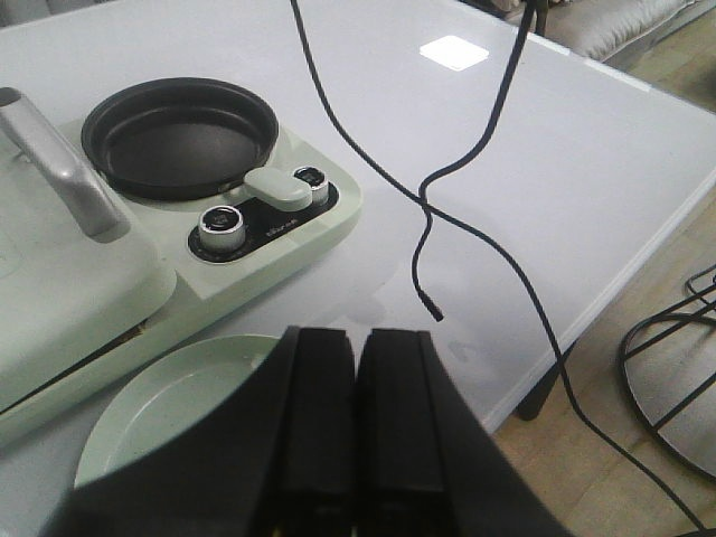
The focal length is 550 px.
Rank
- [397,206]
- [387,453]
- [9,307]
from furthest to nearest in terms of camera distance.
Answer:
[397,206] > [9,307] > [387,453]

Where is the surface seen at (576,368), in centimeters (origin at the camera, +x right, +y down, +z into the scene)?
(55.6, 31.9, 141.0)

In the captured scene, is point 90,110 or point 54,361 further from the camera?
point 90,110

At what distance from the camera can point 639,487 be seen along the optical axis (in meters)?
1.20

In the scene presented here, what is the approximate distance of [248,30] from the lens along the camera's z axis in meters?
0.80

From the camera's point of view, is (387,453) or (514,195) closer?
(387,453)

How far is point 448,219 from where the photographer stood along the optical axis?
1.794ft

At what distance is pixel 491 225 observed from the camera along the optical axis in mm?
550

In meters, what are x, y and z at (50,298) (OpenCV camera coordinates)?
(-0.179, 0.032, 0.321)

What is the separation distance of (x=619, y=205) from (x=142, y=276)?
48.7cm

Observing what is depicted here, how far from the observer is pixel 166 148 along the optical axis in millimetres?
502

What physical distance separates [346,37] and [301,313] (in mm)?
510

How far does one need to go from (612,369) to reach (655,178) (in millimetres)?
934

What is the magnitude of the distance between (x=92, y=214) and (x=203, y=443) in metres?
0.31

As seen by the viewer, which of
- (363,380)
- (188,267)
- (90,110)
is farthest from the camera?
(90,110)

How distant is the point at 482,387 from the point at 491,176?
0.27 metres

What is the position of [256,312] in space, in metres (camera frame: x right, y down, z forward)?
(-0.084, 0.057, 0.450)

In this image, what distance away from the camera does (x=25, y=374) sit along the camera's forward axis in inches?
12.16

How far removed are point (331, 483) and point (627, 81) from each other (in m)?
0.85

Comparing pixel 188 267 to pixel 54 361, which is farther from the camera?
pixel 188 267

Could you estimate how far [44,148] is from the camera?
344mm

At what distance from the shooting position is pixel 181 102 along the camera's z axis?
1.784 ft

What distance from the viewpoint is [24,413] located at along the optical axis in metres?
0.32
